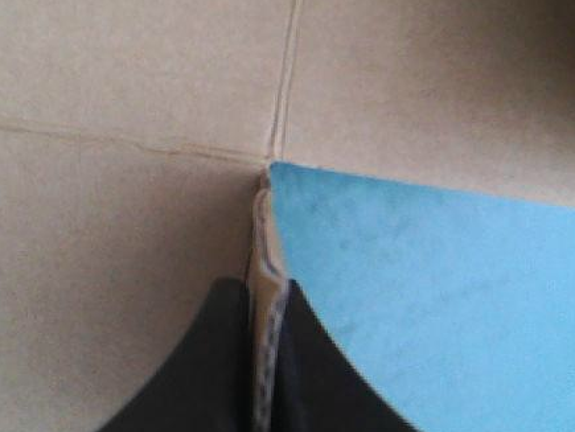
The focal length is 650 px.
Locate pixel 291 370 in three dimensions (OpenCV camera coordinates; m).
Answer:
(0.000, 0.020, 0.089)

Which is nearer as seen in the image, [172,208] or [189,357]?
[189,357]

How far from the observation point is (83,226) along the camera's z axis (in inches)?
7.75

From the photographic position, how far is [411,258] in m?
0.217

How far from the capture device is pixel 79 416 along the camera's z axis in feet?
0.667

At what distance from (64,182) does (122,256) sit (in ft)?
0.094

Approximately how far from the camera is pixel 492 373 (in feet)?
0.753

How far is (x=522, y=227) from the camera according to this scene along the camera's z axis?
0.222 meters

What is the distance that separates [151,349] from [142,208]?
1.72 inches

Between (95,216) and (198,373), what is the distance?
12.1 cm

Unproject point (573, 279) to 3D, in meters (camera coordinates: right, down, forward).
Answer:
(0.095, 0.021, 0.228)

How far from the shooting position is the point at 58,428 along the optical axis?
0.203m

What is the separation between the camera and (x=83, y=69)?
0.192 meters

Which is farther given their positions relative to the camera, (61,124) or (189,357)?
(61,124)

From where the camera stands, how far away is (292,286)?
0.382ft

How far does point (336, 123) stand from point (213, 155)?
0.040 metres

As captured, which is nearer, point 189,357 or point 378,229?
point 189,357

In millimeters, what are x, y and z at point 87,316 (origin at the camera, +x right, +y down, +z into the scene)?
(-61, 31, 200)

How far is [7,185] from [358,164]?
108 mm

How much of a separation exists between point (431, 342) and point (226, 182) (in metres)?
0.086

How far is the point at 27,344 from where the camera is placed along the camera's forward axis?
0.198 metres
